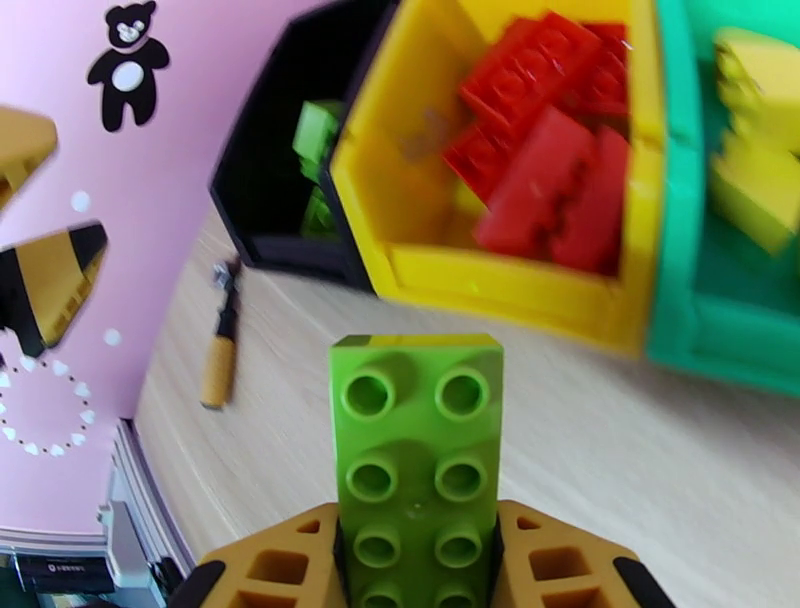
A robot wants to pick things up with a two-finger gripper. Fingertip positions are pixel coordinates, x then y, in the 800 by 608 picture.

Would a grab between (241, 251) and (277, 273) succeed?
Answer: No

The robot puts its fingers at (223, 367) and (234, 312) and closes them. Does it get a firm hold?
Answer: No

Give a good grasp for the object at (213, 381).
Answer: [[212, 286], [245, 342]]

